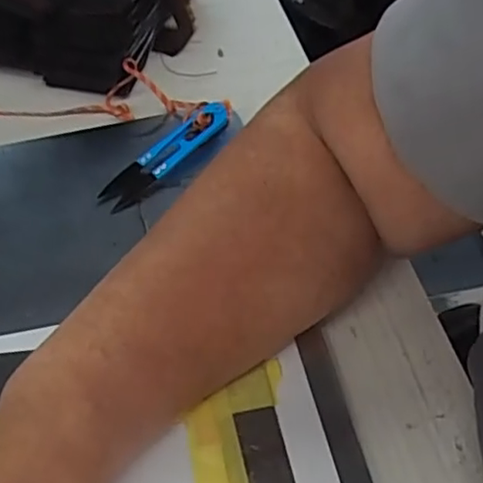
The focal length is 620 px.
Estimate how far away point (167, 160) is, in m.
0.398
